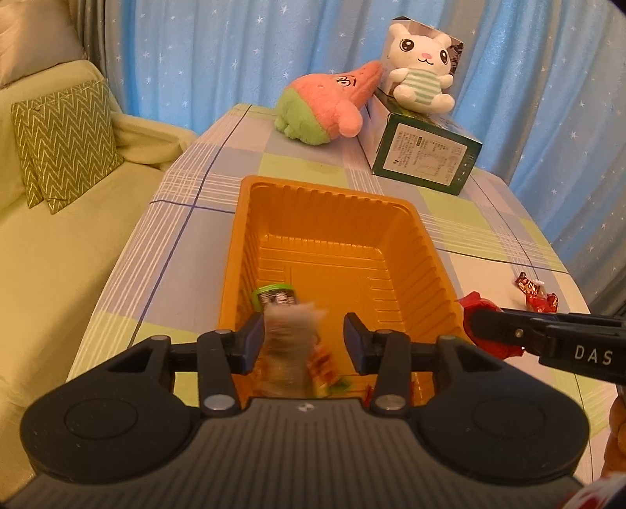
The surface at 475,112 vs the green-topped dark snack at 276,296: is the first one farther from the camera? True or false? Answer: True.
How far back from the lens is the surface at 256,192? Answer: Its depth is about 31.5 centimeters.
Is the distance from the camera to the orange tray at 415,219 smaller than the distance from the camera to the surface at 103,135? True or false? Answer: True.
